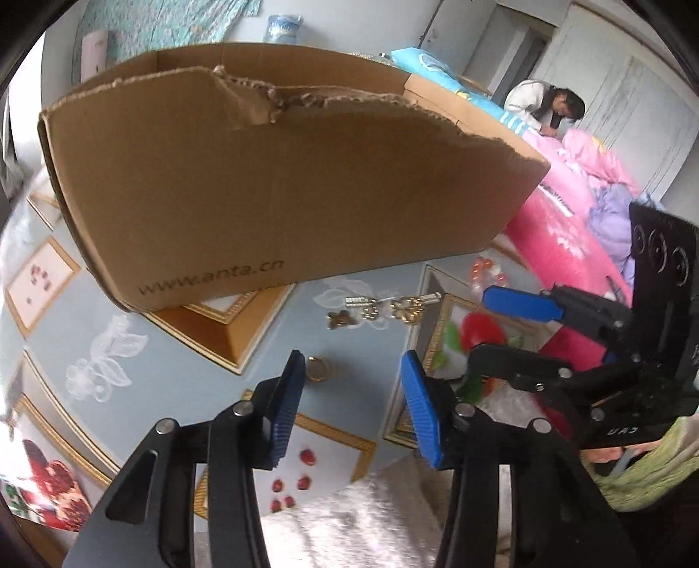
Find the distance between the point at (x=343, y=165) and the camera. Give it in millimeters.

93 mm

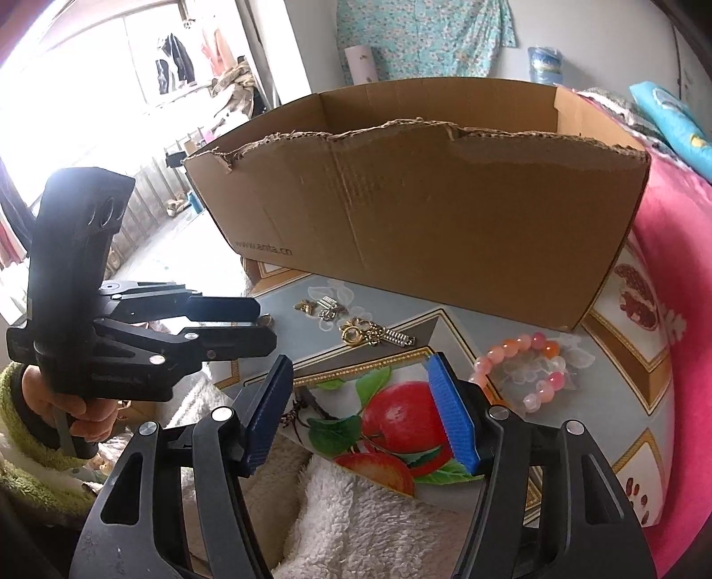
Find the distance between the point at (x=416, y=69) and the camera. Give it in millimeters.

1524 mm

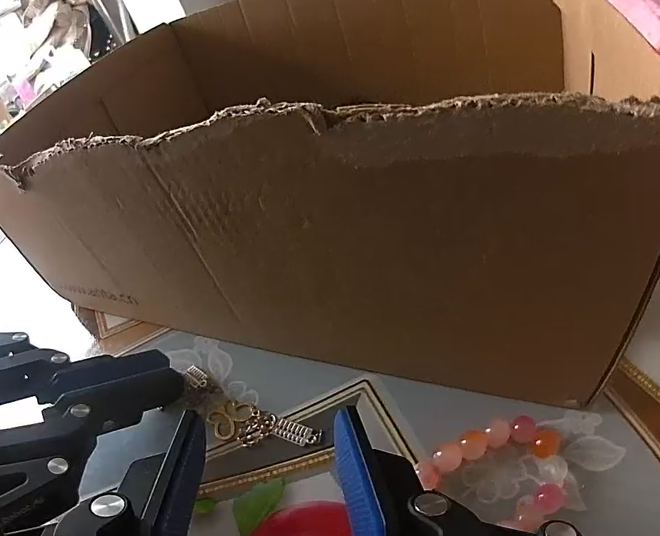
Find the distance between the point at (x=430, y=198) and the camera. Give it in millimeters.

95 mm

